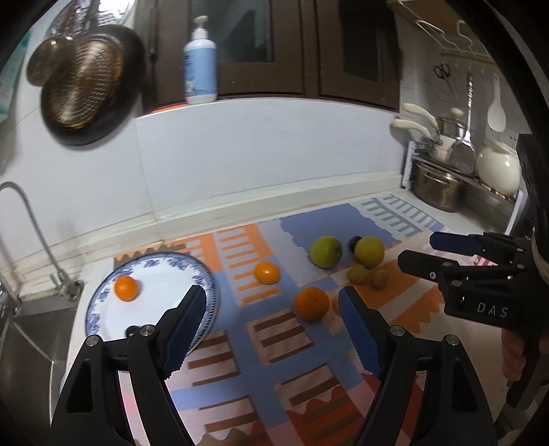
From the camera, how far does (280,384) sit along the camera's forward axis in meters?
0.170

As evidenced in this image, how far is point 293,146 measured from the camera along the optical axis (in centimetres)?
41.2

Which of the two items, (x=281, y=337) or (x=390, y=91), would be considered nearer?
(x=281, y=337)

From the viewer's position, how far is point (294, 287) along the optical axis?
283mm

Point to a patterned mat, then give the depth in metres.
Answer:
[261,364], 0.190 metres

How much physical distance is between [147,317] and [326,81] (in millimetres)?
606

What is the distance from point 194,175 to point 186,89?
169 mm

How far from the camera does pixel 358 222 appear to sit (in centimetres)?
42.1

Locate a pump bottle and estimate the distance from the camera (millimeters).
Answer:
(200,62), 259 millimeters

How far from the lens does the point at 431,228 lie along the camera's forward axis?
391 mm

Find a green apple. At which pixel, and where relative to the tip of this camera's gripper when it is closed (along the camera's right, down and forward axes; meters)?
[325, 251], offset (0.075, -0.009, 0.159)

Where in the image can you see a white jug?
(498, 165)

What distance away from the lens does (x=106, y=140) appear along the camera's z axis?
10.01 inches

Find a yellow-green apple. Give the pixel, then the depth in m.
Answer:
[369, 251], 0.286 m

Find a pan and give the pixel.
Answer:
(86, 86)

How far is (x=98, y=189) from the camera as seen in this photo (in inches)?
11.39

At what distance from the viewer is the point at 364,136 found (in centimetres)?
46.5

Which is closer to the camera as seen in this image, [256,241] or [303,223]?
[256,241]

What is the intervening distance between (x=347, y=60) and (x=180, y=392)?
0.732m

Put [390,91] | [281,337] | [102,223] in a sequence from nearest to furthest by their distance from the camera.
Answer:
[281,337]
[102,223]
[390,91]

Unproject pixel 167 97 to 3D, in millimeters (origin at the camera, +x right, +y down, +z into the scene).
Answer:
(-205, -268, 316)

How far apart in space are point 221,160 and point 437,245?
0.363 metres

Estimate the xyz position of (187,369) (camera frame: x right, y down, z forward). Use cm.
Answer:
(-9.1, 14.7, 17.9)
